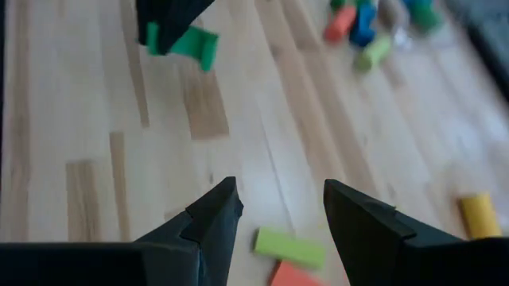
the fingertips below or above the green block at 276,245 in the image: Above.
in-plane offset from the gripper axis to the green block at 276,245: Right: 0.7 cm / down: 13.6 cm.
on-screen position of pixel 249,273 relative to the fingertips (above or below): Below.
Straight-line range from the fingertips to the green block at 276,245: 18.0 cm.
